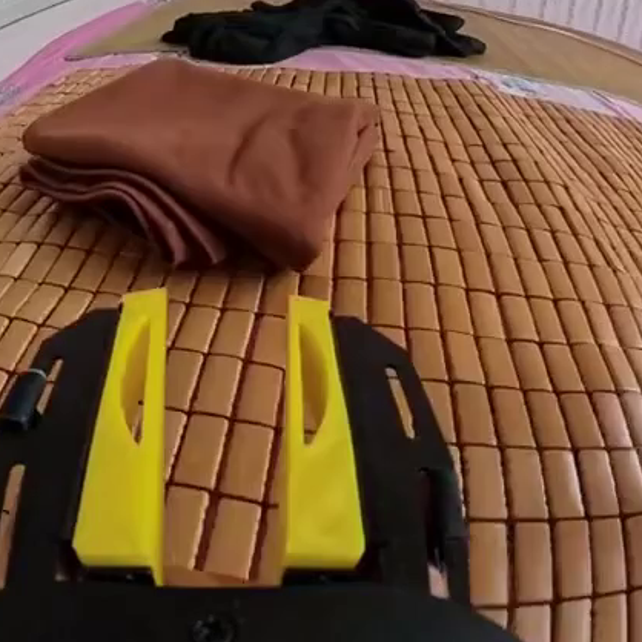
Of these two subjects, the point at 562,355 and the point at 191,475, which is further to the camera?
the point at 562,355

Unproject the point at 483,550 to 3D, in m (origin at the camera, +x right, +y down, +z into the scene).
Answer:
(0.077, 0.103, 0.179)

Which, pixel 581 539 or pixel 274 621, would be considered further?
pixel 581 539

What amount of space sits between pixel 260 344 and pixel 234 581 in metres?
0.128

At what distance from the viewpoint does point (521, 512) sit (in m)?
0.192

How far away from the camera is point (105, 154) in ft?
0.832

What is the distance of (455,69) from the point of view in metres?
0.664

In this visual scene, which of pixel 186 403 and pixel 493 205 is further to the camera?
pixel 493 205

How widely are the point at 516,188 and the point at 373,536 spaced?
0.405 meters

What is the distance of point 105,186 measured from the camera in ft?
0.858

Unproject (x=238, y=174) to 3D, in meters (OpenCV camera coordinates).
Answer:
(-0.054, -0.099, 0.278)

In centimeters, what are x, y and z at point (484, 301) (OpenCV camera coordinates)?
(11.0, -1.2, 28.5)

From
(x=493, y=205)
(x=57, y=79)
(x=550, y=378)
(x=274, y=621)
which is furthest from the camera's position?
(x=57, y=79)

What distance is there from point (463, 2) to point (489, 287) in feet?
5.194

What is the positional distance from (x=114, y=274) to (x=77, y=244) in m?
0.053

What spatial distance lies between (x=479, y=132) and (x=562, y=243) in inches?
8.05

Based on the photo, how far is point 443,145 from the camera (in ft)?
1.452

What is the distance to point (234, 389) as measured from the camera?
0.735 feet

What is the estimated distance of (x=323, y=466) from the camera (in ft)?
0.257

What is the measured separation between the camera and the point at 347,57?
2.138ft

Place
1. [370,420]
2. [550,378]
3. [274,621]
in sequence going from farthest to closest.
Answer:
[550,378] → [370,420] → [274,621]

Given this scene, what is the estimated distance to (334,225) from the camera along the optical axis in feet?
1.075

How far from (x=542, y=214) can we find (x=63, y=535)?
1.363 feet
